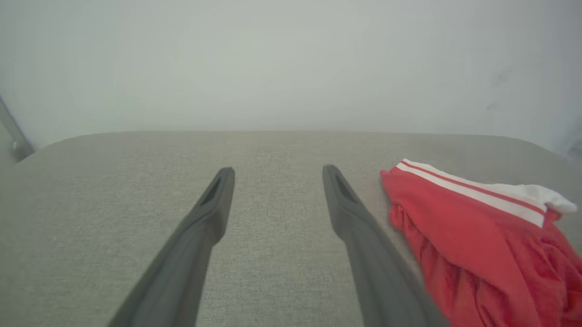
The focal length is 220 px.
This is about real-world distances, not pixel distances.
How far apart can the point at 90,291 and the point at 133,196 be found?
0.115 metres

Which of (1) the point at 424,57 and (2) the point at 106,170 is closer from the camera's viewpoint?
(2) the point at 106,170

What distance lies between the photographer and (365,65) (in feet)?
1.875

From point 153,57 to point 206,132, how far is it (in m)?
0.259

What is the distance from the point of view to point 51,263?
0.193 meters

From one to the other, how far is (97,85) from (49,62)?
0.115 metres

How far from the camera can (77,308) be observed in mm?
167

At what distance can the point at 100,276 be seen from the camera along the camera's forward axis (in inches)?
7.43

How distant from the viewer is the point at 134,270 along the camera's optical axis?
196 mm

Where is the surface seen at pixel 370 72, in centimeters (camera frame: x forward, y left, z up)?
(58.3, -21.5, 22.4)

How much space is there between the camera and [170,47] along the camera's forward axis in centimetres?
50.9

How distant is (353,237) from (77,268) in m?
0.258

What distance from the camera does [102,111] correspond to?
571mm

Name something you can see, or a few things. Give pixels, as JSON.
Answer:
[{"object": "garment", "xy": [482, 232]}]

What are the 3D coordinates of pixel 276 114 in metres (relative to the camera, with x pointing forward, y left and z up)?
(0.621, 0.036, 0.118)

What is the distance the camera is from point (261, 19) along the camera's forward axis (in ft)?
1.630

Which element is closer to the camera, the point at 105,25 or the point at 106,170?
the point at 106,170

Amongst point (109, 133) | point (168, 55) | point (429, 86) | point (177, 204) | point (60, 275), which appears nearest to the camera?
point (60, 275)
